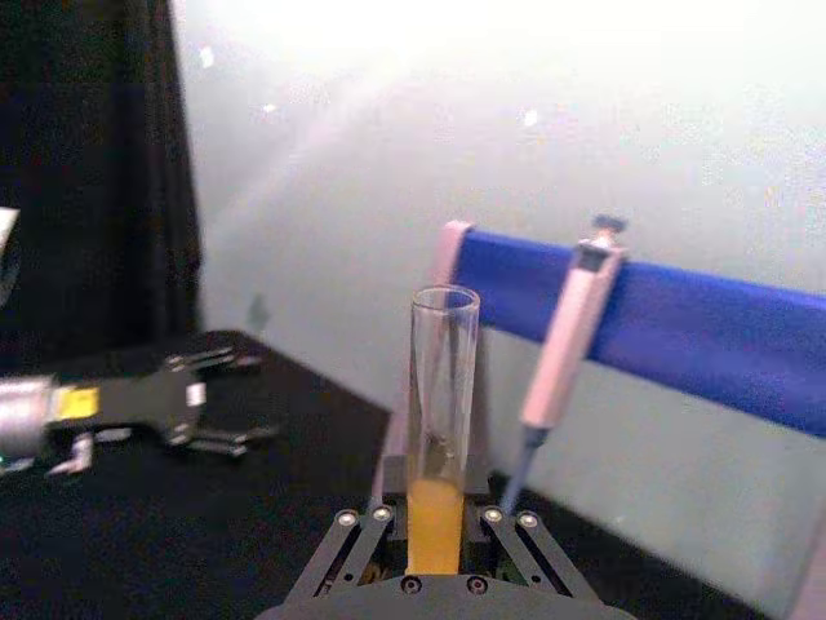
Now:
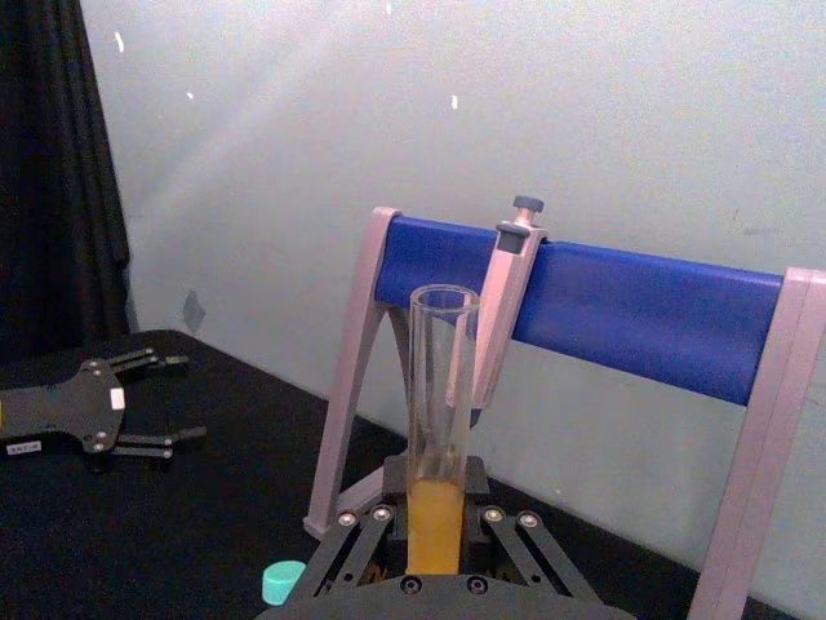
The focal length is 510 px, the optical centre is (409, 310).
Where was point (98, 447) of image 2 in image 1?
[180, 439]
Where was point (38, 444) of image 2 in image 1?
[126, 433]
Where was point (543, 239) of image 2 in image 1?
[625, 260]
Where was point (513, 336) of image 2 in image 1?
[587, 357]
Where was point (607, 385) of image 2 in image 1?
[680, 410]
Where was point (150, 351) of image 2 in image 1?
[225, 351]
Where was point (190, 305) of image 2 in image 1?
[257, 307]
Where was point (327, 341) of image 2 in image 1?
[389, 349]
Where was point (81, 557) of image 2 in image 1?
[158, 543]
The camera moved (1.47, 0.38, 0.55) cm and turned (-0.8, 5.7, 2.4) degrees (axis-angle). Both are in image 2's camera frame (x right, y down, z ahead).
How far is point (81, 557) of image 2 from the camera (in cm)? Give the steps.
Same point in image 1: (158, 543)
Lens distortion: small
Without the rotation = (158, 543) rotated by (0.8, -5.7, -2.4) degrees = (104, 559)
Disparity in x = 104 - 81 = 23 px
Pixels from centre = 104 - 409 = -305 px
Depth = (focal length * move right - pixels from centre * move ahead) / disparity = (510 * 1.47 - (-305) * 0.55) / 23 = (749.7 - (-167.75)) / 23 = 917.45 / 23 = 39.9 cm
